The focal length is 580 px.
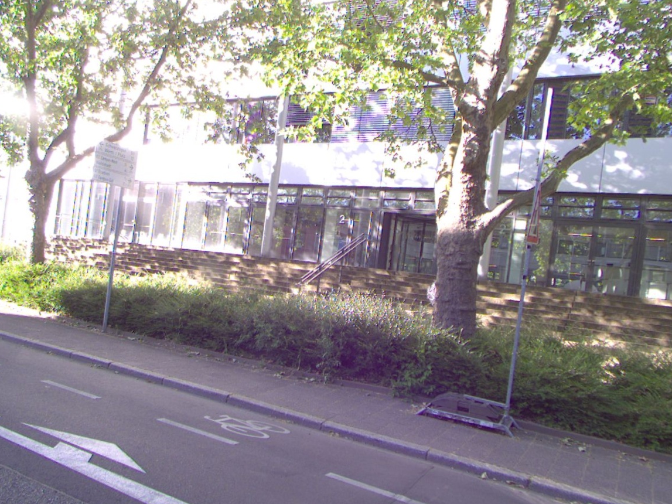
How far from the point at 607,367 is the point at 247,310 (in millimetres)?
5603

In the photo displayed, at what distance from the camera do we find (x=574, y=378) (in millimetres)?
7839

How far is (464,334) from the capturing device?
8709mm

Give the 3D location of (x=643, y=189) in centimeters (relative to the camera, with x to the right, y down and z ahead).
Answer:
(944, -182, 1907)

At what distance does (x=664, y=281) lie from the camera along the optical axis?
21065 millimetres

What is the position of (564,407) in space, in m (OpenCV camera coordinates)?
(2.85, 1.89, 7.51)

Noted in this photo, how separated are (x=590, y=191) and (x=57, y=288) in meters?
16.3

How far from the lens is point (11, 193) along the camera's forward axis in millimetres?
27588

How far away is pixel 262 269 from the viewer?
19.3 meters

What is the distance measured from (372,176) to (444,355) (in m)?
15.4

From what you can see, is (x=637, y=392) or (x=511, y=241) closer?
(x=637, y=392)

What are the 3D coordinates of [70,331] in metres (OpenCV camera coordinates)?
(-5.04, 1.45, 10.45)

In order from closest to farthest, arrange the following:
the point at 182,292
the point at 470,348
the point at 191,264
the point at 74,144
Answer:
the point at 470,348 → the point at 182,292 → the point at 74,144 → the point at 191,264

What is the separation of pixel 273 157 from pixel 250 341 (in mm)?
11773

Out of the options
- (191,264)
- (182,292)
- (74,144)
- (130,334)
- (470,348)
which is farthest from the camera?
(191,264)

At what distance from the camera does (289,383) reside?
853 cm

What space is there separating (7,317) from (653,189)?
18.4m

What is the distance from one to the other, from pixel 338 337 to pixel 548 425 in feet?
10.1

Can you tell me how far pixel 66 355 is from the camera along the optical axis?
8.66 meters

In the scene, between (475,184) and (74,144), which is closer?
(475,184)

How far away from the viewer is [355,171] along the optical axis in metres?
23.4

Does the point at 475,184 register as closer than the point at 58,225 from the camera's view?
Yes

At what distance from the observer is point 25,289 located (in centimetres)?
1232
